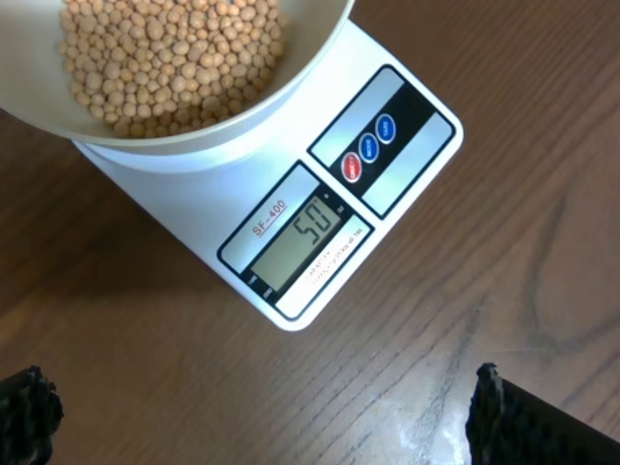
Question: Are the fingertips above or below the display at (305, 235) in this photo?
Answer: Below

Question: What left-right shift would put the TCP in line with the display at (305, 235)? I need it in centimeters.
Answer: 2.0cm to the right

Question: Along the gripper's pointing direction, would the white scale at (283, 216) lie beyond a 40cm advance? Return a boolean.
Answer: False

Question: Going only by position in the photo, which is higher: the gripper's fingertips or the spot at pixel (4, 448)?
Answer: The gripper's fingertips

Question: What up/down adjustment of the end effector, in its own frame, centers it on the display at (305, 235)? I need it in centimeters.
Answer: 2.8cm down

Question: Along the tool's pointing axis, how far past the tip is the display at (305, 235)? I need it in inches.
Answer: Around 5.7in

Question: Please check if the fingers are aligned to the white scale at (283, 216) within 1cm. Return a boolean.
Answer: False

